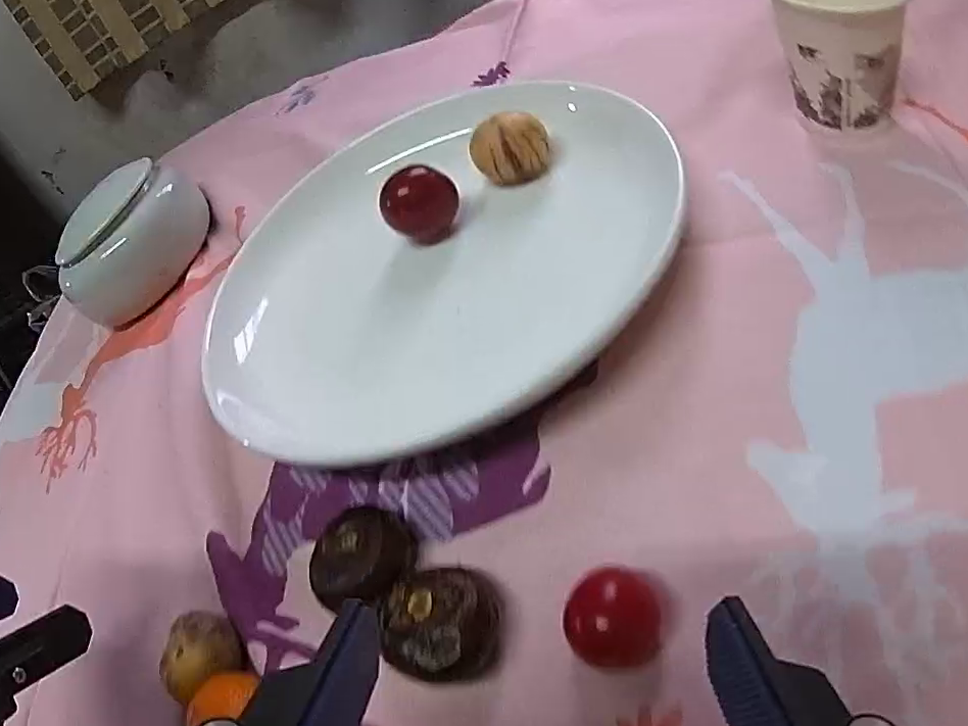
the dark red plum observed depth	30 cm
the small red tomato width	3 cm
the pink tablecloth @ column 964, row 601/the tan striped fruit farther from lens	The tan striped fruit
est. distance the pink tablecloth to the paper cup @ column 841, row 50	23 cm
greater camera distance (the paper cup, the small red tomato)	The paper cup
measured depth of the white plate	28 cm
